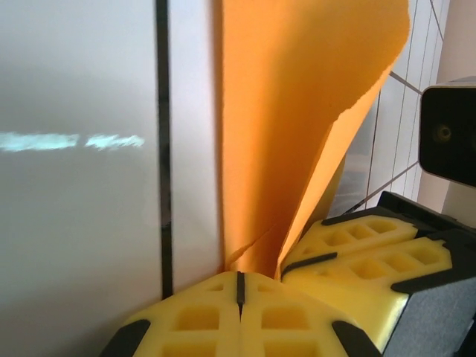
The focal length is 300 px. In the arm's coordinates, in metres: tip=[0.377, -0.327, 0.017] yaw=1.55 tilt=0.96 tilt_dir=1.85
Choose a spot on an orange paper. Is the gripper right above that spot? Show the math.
Orange paper: pixel (306, 65)
Going straight down, the gripper lands at: (224, 280)
Error right in the picture ≈ 0.037 m
Error up in the picture ≈ 0.072 m
Picture right, in the arm's axes = (cos(yaw), sin(yaw)) = (cos(1.55), sin(1.55)) = (0.021, 1.000)
Picture up, in the arm's axes = (-sin(yaw), cos(yaw)) = (-1.000, 0.021)
Move = error right × picture right + error up × picture up = 0.037 × (0.021, 1.000) + 0.072 × (-1.000, 0.021) = (-0.071, 0.039) m
Goal = tip + move = (0.377, -0.327) + (-0.071, 0.039) = (0.306, -0.288) m
Length of the move = √((-0.071)² + 0.039²) = 0.081 m
Lined up (within 0.02 m)? 0.081 ≥ 0.02, so no
